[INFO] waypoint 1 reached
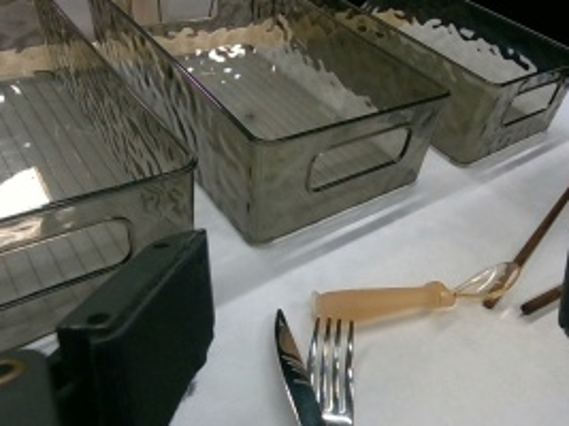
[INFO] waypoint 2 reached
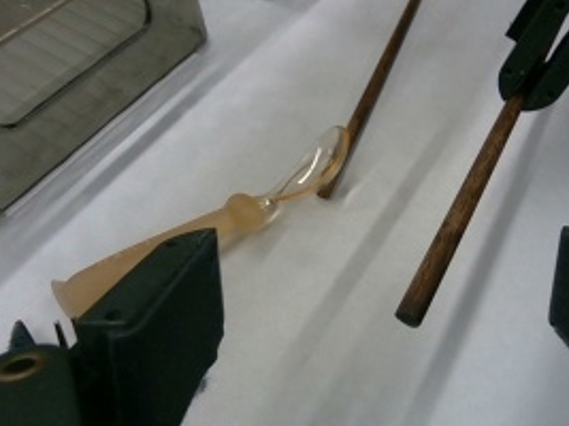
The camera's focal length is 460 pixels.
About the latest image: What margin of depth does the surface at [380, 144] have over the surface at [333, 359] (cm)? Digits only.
5.1
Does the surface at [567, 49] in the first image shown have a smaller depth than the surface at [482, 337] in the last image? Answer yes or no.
No.
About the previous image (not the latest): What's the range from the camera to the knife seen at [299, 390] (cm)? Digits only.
20.8
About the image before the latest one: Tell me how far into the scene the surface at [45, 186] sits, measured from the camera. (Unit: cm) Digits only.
30.7
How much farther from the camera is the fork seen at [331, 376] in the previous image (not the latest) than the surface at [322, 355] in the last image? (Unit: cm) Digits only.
5.3
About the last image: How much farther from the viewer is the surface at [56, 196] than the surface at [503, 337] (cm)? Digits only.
5.4
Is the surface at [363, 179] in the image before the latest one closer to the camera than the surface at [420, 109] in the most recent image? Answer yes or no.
No.
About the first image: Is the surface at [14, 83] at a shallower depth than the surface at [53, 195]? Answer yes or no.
No.
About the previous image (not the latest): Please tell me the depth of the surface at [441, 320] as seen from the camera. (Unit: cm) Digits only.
25.3
